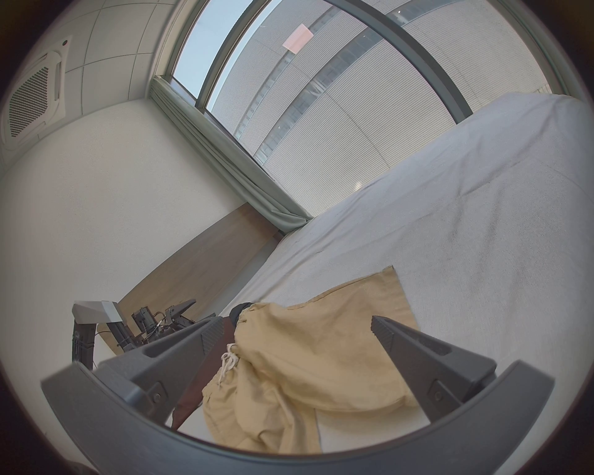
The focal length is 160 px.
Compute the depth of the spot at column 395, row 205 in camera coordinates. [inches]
Close to 17.3 inches.
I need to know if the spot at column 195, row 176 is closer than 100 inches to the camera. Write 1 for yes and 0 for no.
1
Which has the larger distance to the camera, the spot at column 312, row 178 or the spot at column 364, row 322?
The spot at column 312, row 178, by depth.
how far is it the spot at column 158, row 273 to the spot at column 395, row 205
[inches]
About 48.2 inches.
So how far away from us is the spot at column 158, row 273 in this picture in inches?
Roughly 30.4 inches from the viewpoint.
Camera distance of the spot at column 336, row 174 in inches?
Around 43.4 inches.
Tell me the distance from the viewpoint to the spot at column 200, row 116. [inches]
The spot at column 200, row 116 sits about 43.2 inches away.
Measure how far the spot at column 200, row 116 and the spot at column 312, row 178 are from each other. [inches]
About 46.5 inches, straight-line.
